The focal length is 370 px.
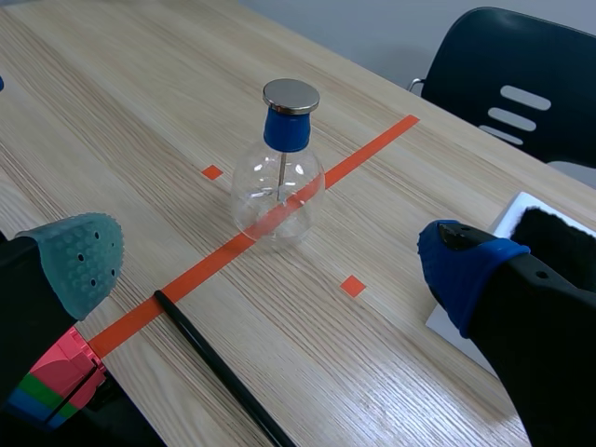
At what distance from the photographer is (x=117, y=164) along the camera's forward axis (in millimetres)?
431

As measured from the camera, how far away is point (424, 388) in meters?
0.310

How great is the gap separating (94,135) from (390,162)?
388mm

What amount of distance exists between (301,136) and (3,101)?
441 mm

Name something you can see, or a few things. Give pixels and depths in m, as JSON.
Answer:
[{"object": "electroscope", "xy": [280, 178], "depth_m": 0.324}, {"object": "bench", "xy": [141, 84], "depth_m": 0.543}]

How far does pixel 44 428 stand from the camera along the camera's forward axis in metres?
0.253

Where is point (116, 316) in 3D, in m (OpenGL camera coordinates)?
(-0.163, -0.083, -0.315)

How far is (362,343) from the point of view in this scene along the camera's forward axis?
32.9 centimetres

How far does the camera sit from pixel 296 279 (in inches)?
14.29

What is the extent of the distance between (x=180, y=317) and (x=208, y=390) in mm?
65

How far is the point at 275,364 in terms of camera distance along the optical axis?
1.007ft

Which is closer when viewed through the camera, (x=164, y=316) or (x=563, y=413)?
(x=563, y=413)

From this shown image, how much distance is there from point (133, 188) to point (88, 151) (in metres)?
0.088

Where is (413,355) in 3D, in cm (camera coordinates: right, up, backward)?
(9.8, -12.1, -32.8)

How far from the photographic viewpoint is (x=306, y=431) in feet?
0.911

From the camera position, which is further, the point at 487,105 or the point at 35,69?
the point at 487,105

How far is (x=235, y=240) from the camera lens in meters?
0.383

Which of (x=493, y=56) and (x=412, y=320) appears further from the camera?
(x=493, y=56)
